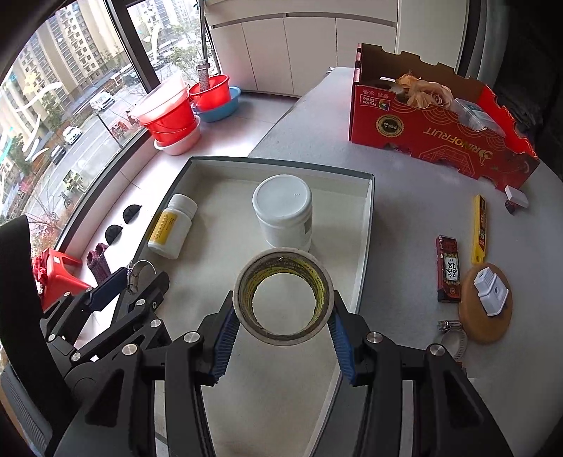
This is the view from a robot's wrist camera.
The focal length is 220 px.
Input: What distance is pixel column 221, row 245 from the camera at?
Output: ~207 millimetres
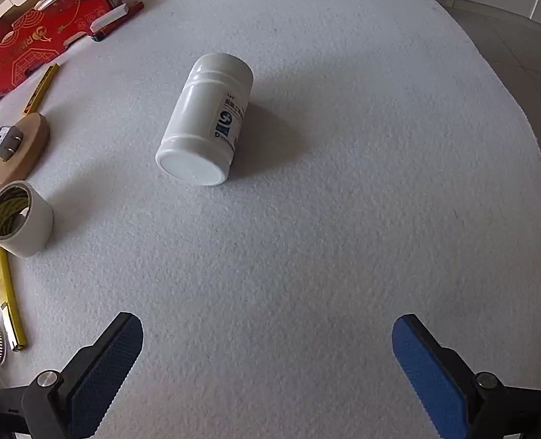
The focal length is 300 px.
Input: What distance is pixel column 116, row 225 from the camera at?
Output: ~169 millimetres
